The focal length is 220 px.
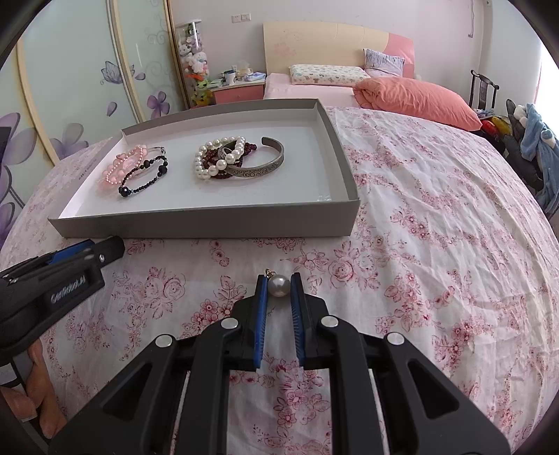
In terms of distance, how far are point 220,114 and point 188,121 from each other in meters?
0.051

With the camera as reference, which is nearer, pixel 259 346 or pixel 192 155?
pixel 259 346

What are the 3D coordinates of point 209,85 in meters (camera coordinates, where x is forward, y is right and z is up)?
(1.506, -0.610, 1.230)

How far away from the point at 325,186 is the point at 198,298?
0.431ft

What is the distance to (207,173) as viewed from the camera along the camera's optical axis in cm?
18.6

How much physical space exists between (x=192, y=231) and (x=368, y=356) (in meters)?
0.129

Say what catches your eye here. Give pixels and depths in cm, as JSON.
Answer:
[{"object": "grey tray", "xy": [209, 224], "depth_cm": 13.5}, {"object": "floral cloth", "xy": [436, 245], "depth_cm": 13.5}, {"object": "silver cuff", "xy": [258, 164], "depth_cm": 20.3}, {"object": "orange pillow", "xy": [415, 98], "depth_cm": 74.6}, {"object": "pink nightstand", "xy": [237, 92], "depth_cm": 154.6}]

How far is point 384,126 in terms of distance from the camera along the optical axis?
0.264m

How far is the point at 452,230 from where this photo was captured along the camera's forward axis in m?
0.142

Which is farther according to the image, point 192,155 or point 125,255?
point 192,155

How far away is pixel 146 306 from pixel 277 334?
0.089 metres

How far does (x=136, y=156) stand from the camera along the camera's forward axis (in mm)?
221

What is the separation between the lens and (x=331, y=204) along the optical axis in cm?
12.0

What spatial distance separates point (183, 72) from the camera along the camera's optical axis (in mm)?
1488

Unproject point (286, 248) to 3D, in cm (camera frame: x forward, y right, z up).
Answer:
(14.3, 0.5, -1.4)

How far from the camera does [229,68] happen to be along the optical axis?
160.5cm

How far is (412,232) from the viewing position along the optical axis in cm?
14.4

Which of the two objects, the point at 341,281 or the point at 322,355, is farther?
the point at 341,281
